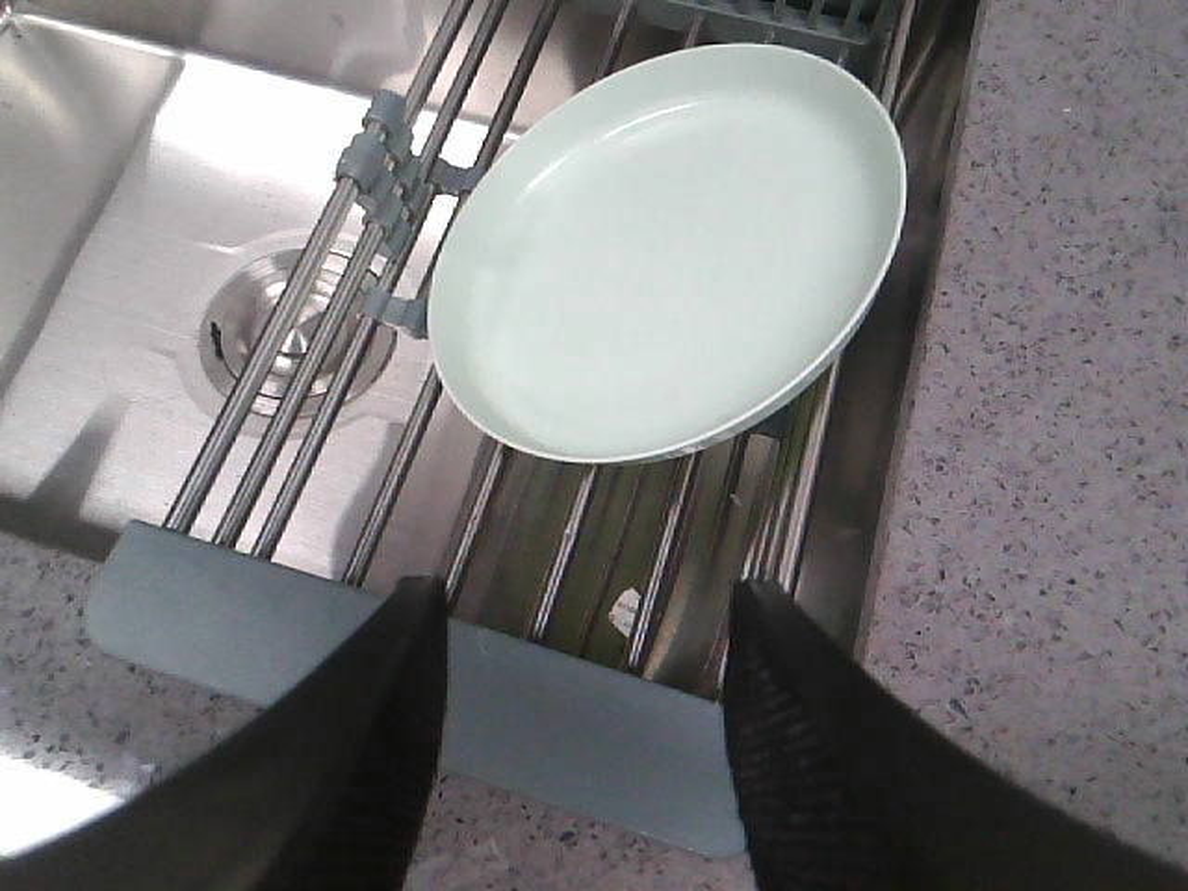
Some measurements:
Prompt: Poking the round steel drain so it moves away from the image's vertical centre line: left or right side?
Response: Right

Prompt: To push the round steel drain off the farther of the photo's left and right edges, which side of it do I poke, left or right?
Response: Left

